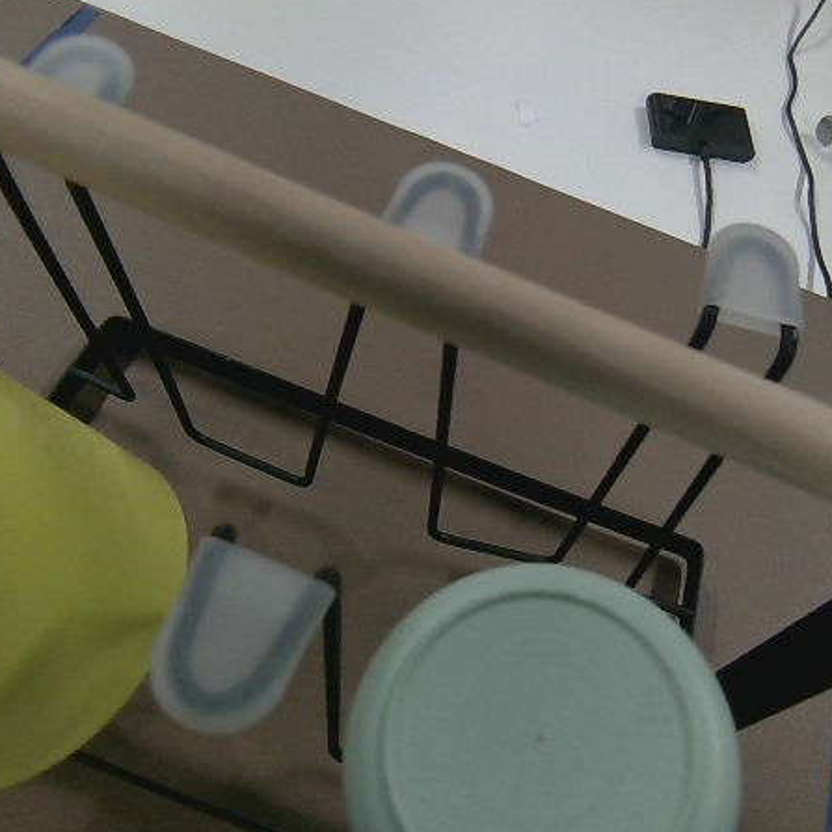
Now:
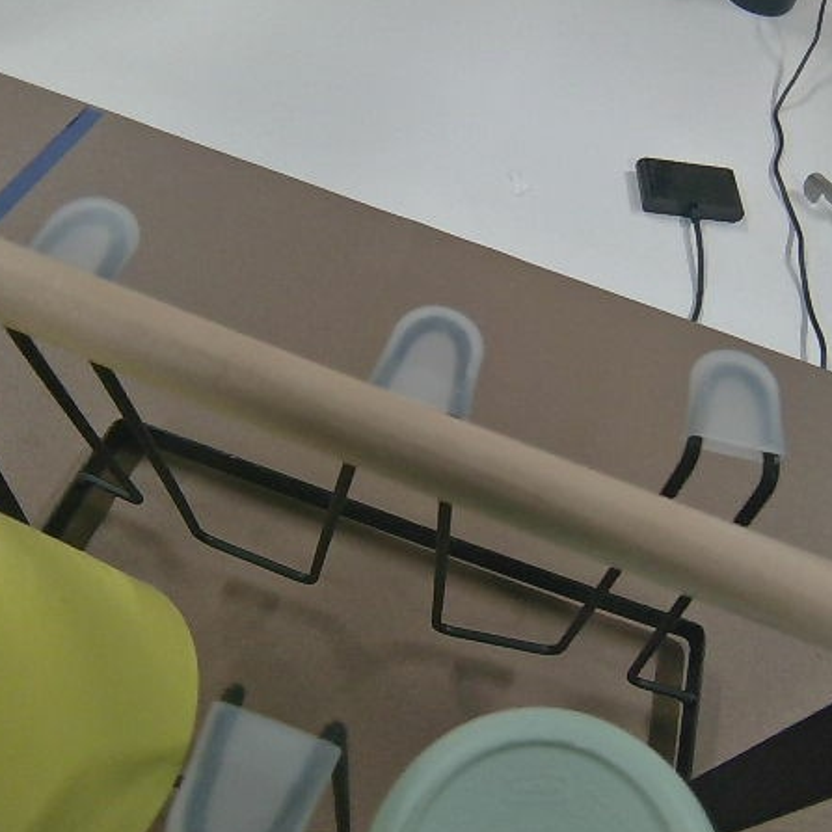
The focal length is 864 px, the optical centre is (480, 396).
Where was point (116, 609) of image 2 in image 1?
[103, 467]
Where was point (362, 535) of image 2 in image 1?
[359, 445]
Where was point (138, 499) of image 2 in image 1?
[131, 397]
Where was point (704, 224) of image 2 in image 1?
[714, 163]
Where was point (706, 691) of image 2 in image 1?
[702, 609]
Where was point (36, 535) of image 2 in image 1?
[20, 387]
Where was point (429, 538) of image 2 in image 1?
[428, 449]
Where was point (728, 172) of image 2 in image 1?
[740, 111]
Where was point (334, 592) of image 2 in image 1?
[329, 500]
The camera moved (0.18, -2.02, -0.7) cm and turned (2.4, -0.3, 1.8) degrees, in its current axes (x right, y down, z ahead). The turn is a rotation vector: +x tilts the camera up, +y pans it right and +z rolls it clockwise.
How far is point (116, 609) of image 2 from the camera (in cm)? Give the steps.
Same point in image 1: (103, 467)
Lens distortion: small
Corrected for the turn = (103, 467) rotated by (-2.4, 0.3, -1.8) degrees = (110, 515)
Parallax in y = 515 - 609 = -94 px
Pixels from centre = 515 - 396 = 119 px
Depth = (focal length × move down - pixels from centre × move ahead) / parallax = (864 × (-2.02) - 119 × (-0.7)) / (-94) = (-1745.28 - (-83.3)) / (-94) = -1661.98 / (-94) = 17.7 cm
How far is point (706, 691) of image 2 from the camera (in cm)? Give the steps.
Same point in image 1: (702, 609)
Lens distortion: small
Corrected for the turn = (702, 609) rotated by (-2.4, 0.3, -1.8) degrees = (717, 641)
Parallax in y = 641 - 691 = -50 px
Pixels from centre = 641 - 396 = 245 px
Depth = (focal length × move down - pixels from centre × move ahead) / parallax = (864 × (-2.02) - 245 × (-0.7)) / (-50) = (-1745.28 - (-171.5)) / (-50) = -1573.78 / (-50) = 31.5 cm
